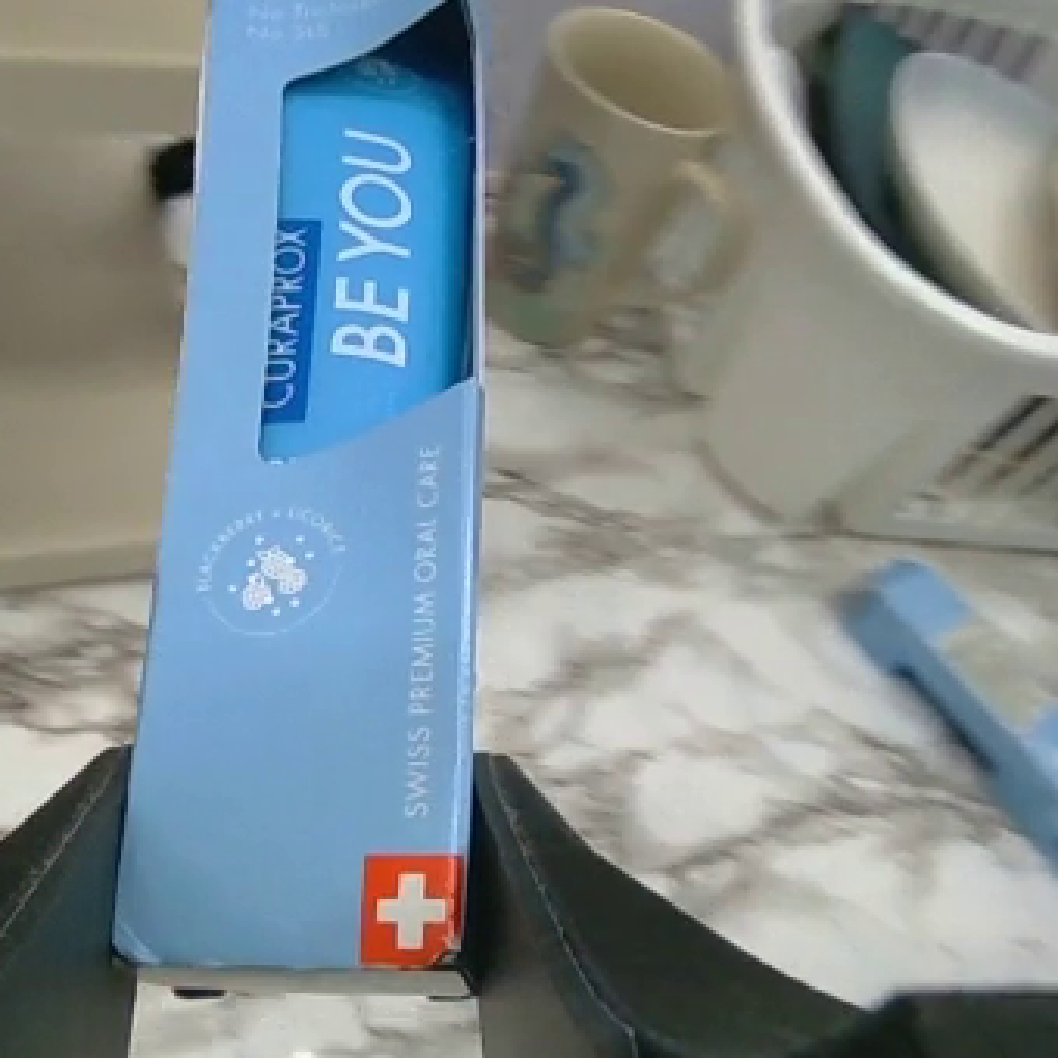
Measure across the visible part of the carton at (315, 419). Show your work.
True span ≈ 3.5 cm
Edges: (175, 409), (479, 431)
Apparent span = √((479 − 175)² + (431 − 409)²) = 305 px
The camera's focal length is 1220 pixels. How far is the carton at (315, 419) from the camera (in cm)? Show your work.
Distance = focal length × true span / apparent span = 1220 × 3.5 / 305 = 14.0 cm
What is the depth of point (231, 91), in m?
0.160
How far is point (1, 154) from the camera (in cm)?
57.7
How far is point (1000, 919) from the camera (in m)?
0.513
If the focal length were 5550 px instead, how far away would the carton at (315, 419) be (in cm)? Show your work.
Distance = focal length × true span / apparent span = 5550 × 3.5 / 305 = 63.7 cm
